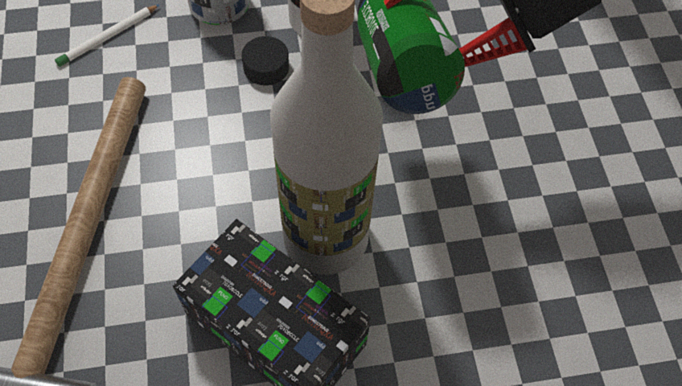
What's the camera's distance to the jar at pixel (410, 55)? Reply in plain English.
By my estimate, the jar at pixel (410, 55) is 50.8cm from the camera.
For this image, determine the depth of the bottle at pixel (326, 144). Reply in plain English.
Relative to the camera, the bottle at pixel (326, 144) sits at a depth of 47.2cm.
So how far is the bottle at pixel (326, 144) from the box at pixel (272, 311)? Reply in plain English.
The bottle at pixel (326, 144) and the box at pixel (272, 311) sit about 15.2cm from each other.
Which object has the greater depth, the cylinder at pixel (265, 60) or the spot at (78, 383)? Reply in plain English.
Of the cylinder at pixel (265, 60) and the spot at (78, 383), the one farther from the camera is the cylinder at pixel (265, 60).
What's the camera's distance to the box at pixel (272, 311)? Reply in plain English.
By my estimate, the box at pixel (272, 311) is 55.6cm from the camera.
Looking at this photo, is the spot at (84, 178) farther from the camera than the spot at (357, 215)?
Yes
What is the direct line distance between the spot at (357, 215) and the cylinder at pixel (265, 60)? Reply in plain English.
Taking depth into account, the spot at (357, 215) and the cylinder at pixel (265, 60) are 23.7cm apart.
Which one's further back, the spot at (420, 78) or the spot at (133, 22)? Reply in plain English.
Comparing how far the spot at (420, 78) and the spot at (133, 22) are from the camera, the farther is the spot at (133, 22).
